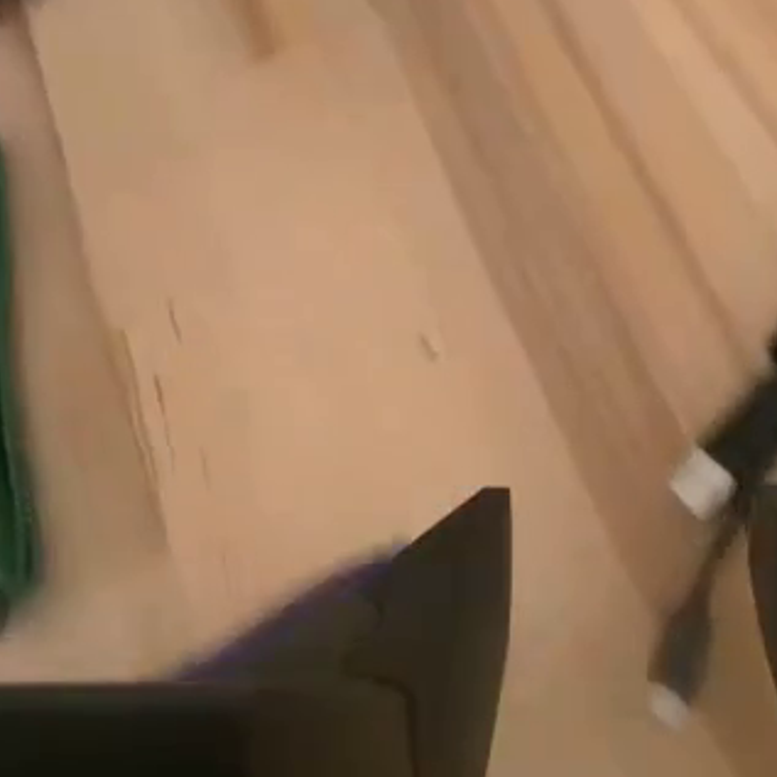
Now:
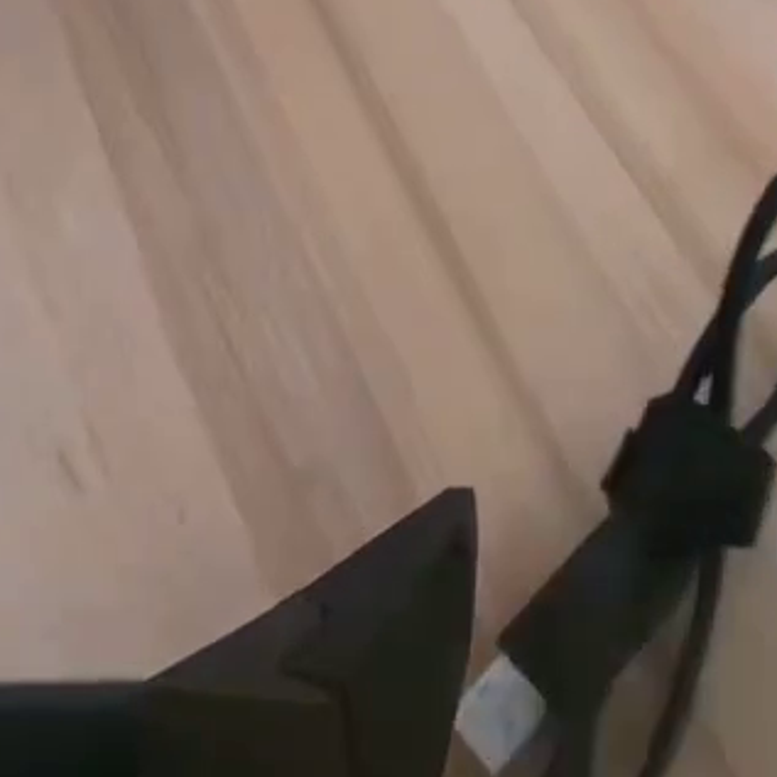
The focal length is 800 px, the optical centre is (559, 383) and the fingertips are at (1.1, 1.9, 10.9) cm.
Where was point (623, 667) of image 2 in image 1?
out of view
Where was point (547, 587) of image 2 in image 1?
[720, 417]
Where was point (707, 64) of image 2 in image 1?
out of view
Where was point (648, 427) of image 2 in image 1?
out of view
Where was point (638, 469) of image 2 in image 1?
out of view
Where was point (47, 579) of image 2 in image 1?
[419, 412]
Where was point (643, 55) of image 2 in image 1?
out of view
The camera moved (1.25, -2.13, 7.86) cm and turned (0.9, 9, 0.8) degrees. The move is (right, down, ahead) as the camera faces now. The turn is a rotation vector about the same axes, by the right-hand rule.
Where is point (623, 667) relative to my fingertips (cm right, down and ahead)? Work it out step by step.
Same point in image 1: out of view, so can't triangulate
Depth ~ 11.7 cm
Right of the camera = (x - centre x) * depth / focal length = (623 - 559) * 11.7 / 800 = 0.9 cm
Down from the camera = (y - centre y) * depth / focal length = (667 - 383) * 11.7 / 800 = 4.2 cm
From the fingertips = (right, down, depth) - fingertips = (0.9, 4.2, 11.7) - (1.1, 1.9, 10.9) = (-0.2, 2.3, 0.8) cm
Would closing now pinch that exact spot? no
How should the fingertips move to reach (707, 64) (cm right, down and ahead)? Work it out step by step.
Same point in image 1: out of view, so can't triangulate
Depth ~ 15.5 cm
Right of the camera = (x - centre x) * depth / focal length = (707 - 559) * 15.5 / 800 = 2.9 cm
Down from the camera = (y - centre y) * depth / focal length = (64 - 383) * 15.5 / 800 = -6.2 cm
From the fingertips = (right, down, depth) - fingertips = (2.9, -6.2, 15.5) - (1.1, 1.9, 10.9) = (1.8, -8.1, 4.6) cm
Would closing now pinch that exact spot? no
